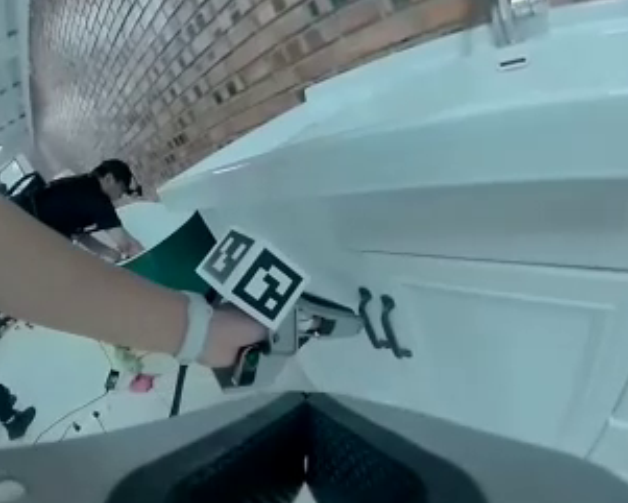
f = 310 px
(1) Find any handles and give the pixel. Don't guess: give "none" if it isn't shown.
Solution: column 387, row 324
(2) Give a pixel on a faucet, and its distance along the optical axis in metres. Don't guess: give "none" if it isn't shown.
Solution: column 503, row 11, 0.385 metres
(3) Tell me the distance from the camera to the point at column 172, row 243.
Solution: Maybe 1.468 metres.
